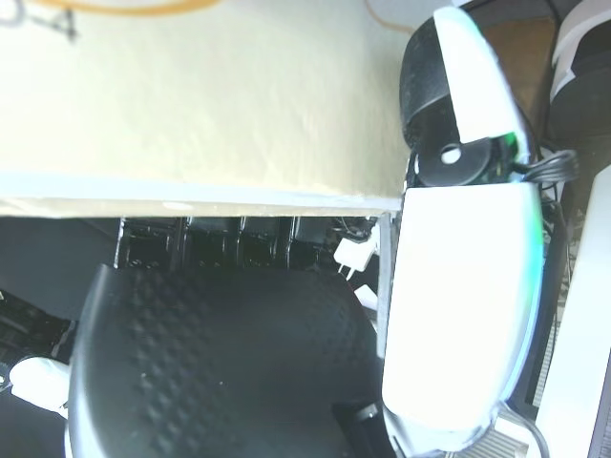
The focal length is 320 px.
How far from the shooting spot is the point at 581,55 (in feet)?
1.742

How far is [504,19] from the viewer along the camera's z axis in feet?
2.176

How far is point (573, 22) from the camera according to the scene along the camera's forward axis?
1.926 ft

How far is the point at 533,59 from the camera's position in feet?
1.986

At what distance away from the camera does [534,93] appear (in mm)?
569

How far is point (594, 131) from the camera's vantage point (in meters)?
0.583

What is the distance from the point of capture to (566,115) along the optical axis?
1.895 feet

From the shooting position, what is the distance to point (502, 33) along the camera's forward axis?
65.0cm

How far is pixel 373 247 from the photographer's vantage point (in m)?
0.800
